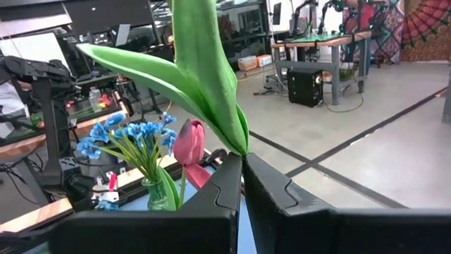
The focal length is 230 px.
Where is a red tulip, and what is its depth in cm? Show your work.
Position in the image: (190, 140)
Edges: (186, 121), (194, 187)
Span in pixels = sqrt((194 - 186)^2 + (187 - 121)^2) = 66 px
Actual span: about 6.6 cm
Depth = focal length * actual span / span in pixels = 230 * 6.6 / 66 = 23.0 cm
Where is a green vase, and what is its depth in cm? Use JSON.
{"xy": [157, 204], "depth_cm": 49.6}
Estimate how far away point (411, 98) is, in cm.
288.2
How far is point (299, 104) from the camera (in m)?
3.478
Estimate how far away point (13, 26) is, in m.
3.855
